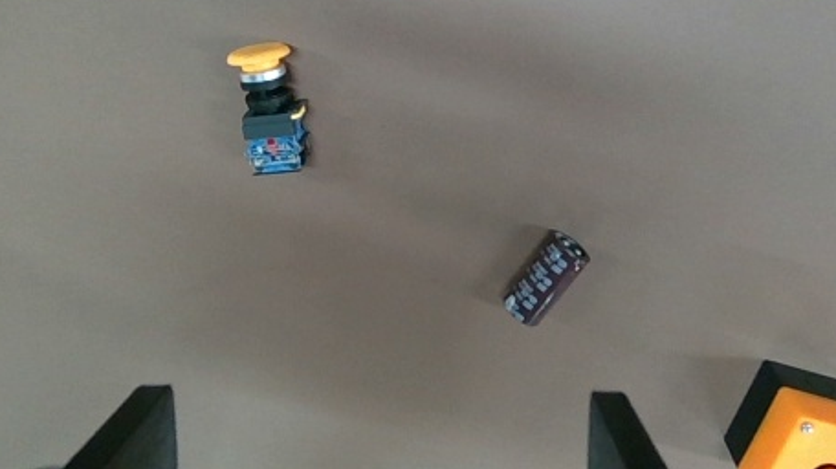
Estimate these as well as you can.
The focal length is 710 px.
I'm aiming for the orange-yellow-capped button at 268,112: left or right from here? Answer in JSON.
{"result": "left"}
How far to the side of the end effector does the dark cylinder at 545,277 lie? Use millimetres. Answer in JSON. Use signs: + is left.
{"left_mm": -87}
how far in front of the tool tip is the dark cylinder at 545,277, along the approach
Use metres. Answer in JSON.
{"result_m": 0.303}
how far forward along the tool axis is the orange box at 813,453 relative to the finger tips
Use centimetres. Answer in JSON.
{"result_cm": 27.3}
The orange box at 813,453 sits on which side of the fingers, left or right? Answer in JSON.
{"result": "right"}
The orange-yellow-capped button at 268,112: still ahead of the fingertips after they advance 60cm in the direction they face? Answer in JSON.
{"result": false}
